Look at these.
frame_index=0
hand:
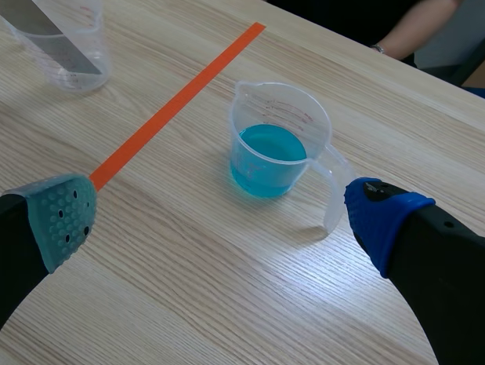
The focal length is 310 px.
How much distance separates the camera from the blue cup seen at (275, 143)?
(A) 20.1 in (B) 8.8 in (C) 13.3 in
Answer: (C)
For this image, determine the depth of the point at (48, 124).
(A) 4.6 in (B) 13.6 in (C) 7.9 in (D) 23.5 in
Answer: (B)
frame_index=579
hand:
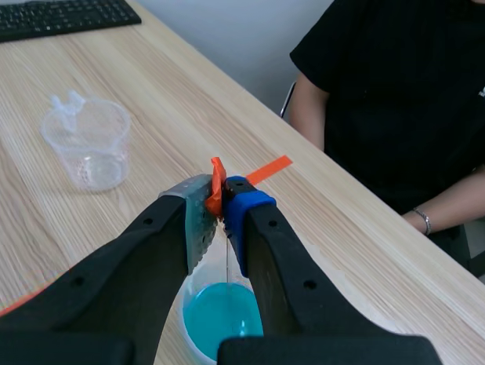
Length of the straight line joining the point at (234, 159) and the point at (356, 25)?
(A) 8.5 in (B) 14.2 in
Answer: (B)
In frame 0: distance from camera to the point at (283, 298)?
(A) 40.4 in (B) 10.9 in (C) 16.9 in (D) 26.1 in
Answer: (B)
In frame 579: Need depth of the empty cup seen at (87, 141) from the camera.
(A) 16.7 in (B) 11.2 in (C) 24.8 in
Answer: (A)
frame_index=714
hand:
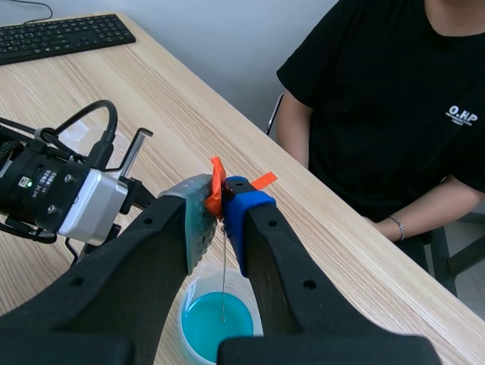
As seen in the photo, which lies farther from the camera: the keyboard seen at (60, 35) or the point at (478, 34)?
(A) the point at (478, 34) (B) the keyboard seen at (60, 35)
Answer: (B)
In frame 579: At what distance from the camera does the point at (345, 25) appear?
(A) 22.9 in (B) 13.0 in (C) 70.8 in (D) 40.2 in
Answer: (A)
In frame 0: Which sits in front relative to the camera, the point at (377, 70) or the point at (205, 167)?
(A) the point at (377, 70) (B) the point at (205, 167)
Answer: (B)
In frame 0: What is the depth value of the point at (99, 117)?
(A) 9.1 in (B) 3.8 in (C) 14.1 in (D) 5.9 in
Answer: (C)
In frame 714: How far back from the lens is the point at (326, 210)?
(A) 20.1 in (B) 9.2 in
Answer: (A)
